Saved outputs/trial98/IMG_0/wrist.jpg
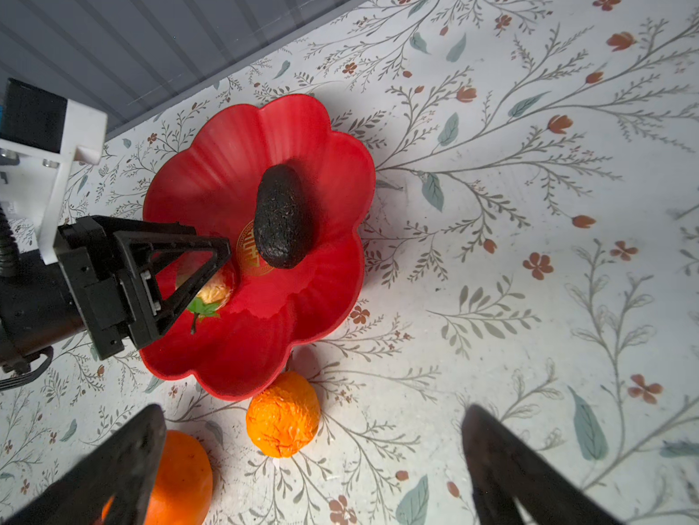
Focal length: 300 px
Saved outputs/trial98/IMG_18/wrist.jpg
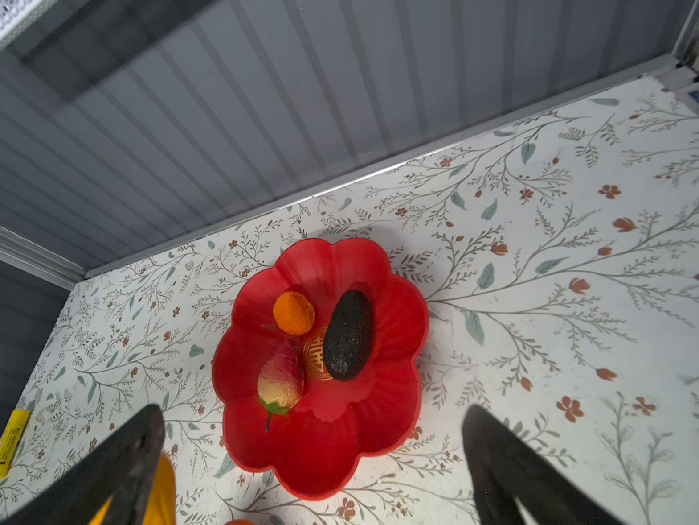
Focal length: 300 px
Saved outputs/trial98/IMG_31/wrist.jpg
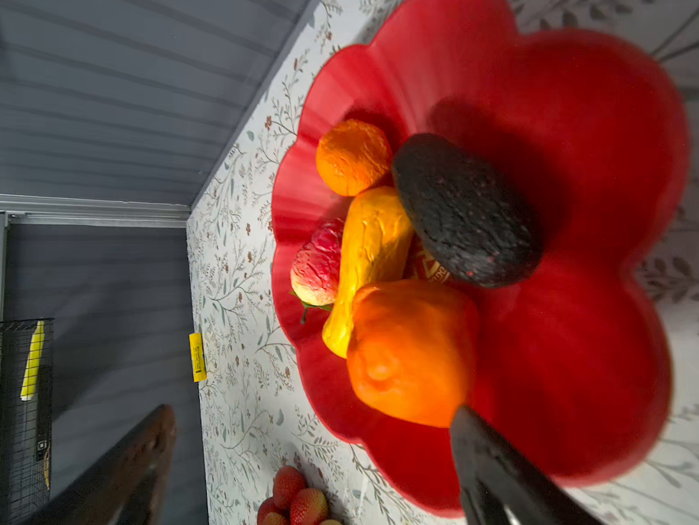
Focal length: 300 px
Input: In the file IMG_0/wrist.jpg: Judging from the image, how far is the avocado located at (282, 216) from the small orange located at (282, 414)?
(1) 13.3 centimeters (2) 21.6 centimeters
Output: 1
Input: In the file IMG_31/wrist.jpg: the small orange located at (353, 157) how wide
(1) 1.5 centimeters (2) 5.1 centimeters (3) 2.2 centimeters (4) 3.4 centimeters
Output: 2
